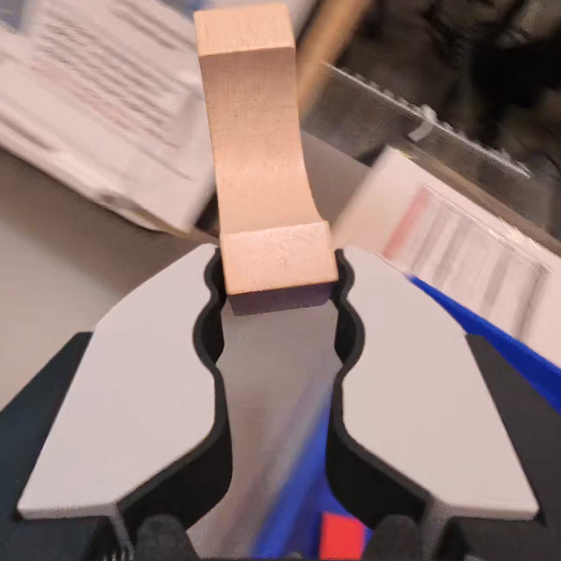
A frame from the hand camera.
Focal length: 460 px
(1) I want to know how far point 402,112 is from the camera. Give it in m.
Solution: 1.692 meters
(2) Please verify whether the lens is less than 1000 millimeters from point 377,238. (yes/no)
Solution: yes
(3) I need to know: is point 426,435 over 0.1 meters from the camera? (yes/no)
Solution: no
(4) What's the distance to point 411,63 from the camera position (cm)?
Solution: 185.1 centimeters
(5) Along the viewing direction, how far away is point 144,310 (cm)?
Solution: 10.0 centimeters
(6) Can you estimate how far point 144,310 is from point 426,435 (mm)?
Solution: 62 millimeters
